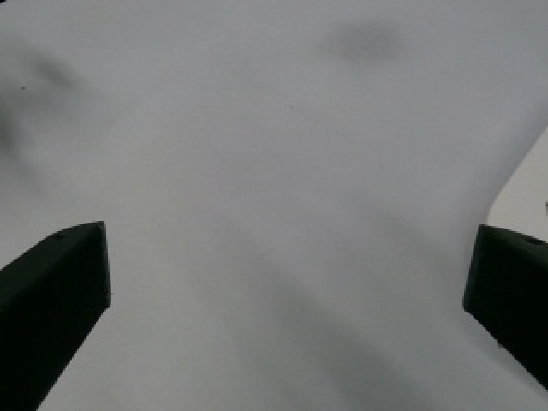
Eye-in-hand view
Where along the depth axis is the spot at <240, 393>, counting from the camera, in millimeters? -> 182
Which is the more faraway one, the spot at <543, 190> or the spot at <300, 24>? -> spot at <300, 24>
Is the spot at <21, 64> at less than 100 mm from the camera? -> No
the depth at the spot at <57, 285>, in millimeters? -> 70
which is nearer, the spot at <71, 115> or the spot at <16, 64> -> spot at <71, 115>
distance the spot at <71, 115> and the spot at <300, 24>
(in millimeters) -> 212
